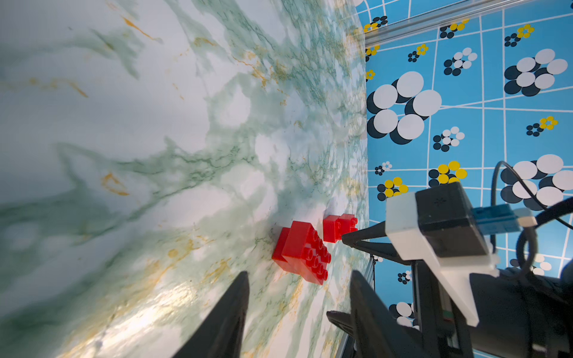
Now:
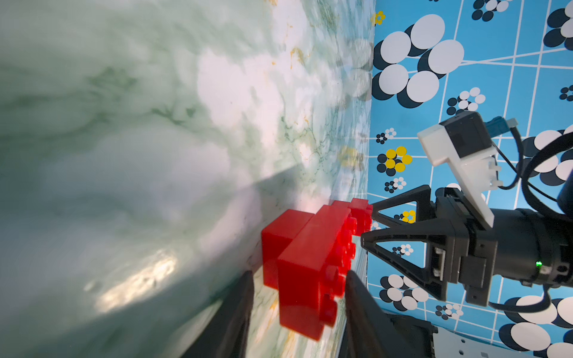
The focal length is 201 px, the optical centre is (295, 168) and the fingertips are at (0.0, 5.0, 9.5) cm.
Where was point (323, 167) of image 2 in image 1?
[318, 188]
